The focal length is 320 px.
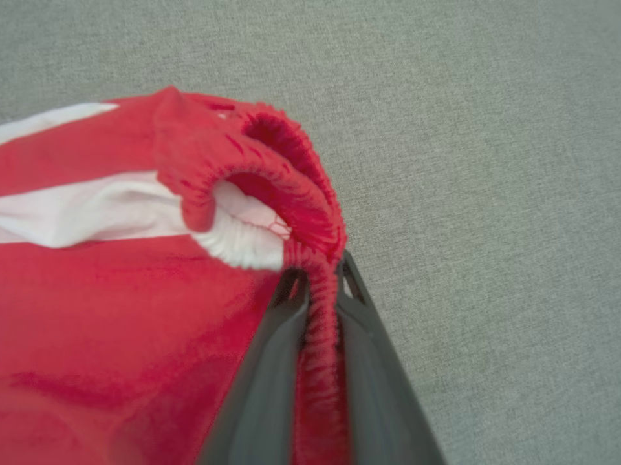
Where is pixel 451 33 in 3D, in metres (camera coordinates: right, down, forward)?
(0.090, -0.128, 0.201)

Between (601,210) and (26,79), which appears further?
(601,210)

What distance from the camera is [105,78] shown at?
0.530ft

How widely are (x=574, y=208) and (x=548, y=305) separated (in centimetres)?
6.3

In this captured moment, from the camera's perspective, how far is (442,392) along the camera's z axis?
16.2 centimetres

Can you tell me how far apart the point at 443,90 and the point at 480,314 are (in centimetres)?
13.1

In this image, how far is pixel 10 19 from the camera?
0.163 meters

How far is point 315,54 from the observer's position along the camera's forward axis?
183mm

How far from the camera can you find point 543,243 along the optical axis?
0.603 ft

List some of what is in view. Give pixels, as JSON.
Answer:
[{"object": "gathered red elastic waistband", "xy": [294, 194]}]

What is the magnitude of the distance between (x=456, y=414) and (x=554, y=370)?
0.064 m

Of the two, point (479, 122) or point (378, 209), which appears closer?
point (378, 209)

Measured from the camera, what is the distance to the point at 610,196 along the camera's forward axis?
19.8 cm

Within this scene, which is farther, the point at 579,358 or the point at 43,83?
the point at 579,358

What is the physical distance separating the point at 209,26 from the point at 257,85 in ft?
0.154

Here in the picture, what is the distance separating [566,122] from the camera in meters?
0.201

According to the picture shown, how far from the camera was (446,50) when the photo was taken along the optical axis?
19.7 centimetres

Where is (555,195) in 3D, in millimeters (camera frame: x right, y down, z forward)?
(148, -22, 190)
